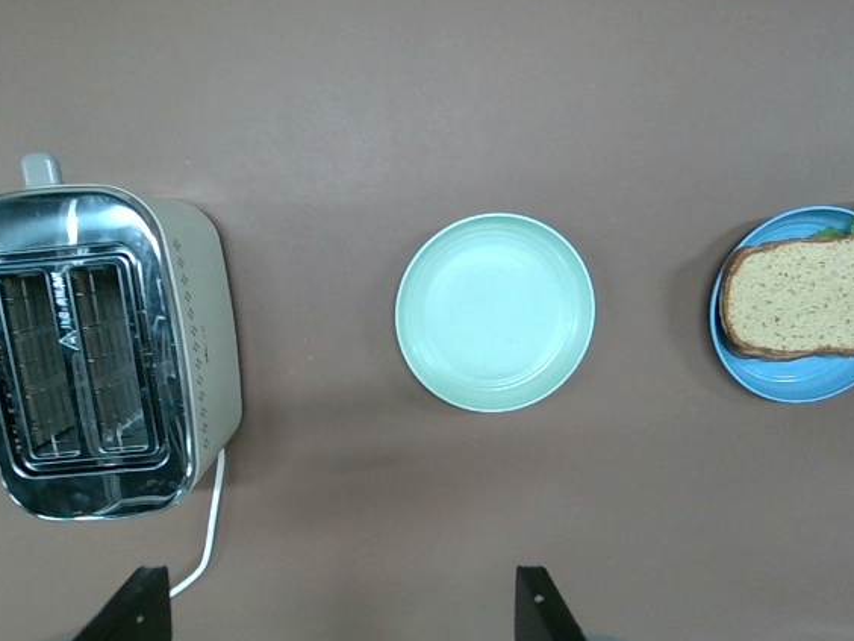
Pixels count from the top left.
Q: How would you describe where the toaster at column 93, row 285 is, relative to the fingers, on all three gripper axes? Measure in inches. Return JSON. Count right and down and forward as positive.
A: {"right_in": -7.9, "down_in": -3.6, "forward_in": 10.6}
